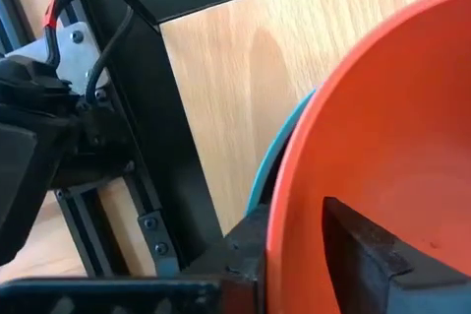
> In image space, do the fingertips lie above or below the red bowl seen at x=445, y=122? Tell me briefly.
The fingertips appear below the red bowl seen at x=445, y=122 in the image.
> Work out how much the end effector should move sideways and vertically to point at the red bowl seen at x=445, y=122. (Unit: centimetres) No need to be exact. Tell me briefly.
Move 6 centimeters right and 2 centimeters up.
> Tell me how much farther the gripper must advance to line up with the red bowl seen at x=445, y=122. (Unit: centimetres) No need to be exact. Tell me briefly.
Around 3 centimeters forward.
